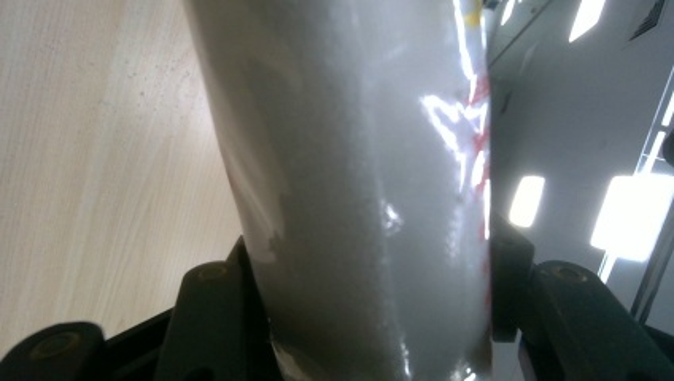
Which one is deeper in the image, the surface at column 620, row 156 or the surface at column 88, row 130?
surface at column 620, row 156
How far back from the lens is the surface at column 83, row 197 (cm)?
19.4
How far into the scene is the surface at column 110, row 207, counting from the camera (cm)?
21.6
